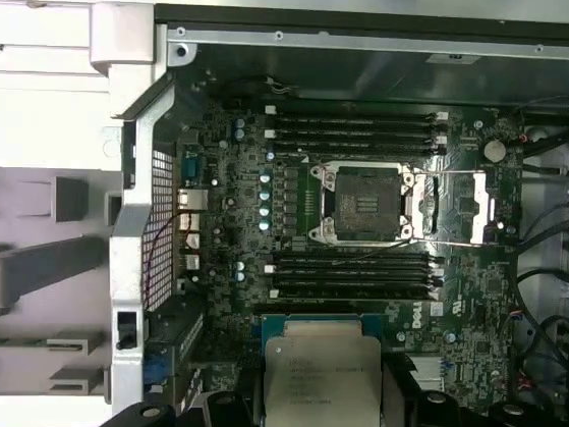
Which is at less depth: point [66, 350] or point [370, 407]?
Point [370, 407] is nearer.
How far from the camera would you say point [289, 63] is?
Maybe 262 millimeters.
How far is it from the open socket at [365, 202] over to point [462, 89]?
It's about 121 millimeters.
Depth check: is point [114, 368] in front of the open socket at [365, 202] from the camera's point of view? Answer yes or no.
Yes
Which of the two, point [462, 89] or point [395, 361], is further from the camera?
It's point [462, 89].
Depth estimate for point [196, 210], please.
Close to 336 millimeters.
